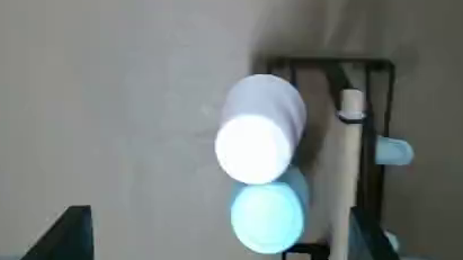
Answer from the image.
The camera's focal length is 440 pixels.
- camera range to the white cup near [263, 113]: 328mm
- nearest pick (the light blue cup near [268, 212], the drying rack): The light blue cup
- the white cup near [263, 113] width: 62mm
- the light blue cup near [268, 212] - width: 63mm
